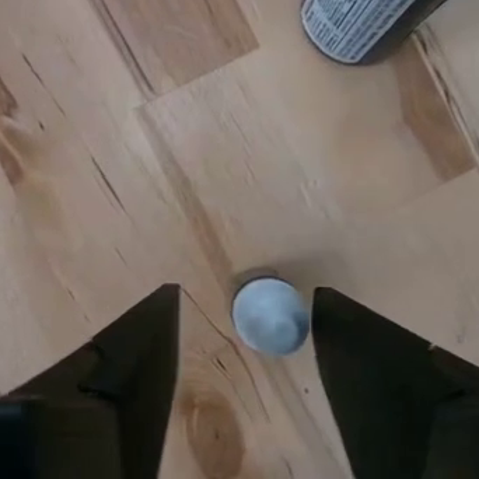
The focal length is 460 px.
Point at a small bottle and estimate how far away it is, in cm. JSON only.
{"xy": [268, 315], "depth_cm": 9.7}
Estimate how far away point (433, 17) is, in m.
0.139
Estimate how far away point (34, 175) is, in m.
0.138
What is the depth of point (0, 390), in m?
0.138
